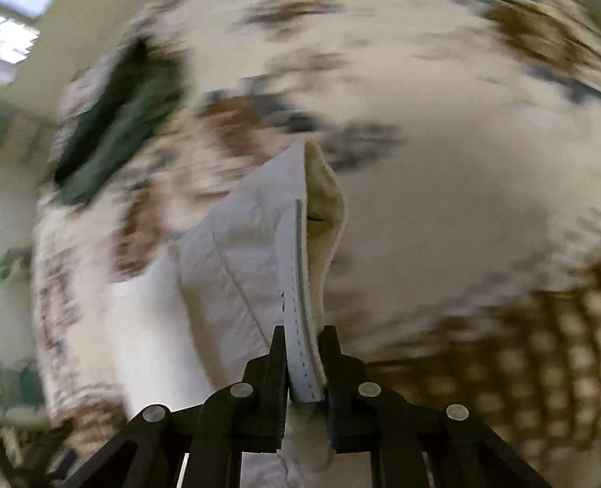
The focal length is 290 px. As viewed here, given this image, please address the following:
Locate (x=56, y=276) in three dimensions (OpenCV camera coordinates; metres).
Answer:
(-0.314, 0.035, 0.267)

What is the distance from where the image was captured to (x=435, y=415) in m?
0.061

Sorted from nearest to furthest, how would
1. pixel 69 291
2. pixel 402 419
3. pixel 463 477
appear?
pixel 463 477
pixel 402 419
pixel 69 291

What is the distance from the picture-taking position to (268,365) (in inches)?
3.26

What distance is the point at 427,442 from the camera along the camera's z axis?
0.179 ft

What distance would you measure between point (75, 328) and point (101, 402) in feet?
0.294

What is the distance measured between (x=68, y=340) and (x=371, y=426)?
344 mm

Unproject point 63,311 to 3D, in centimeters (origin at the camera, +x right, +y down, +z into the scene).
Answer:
(-28.6, 7.6, 25.0)

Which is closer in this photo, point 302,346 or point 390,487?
point 390,487

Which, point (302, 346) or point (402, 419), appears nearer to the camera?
point (402, 419)

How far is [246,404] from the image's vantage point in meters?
0.067

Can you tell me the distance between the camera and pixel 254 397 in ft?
0.229

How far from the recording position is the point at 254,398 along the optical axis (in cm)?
7.0

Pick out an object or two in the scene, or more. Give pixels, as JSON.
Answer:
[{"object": "white pants", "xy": [259, 246]}]

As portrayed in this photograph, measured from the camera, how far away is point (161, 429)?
0.182ft

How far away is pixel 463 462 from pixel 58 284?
15.95 inches

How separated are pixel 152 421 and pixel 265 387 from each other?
0.034 metres

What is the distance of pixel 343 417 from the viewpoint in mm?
64
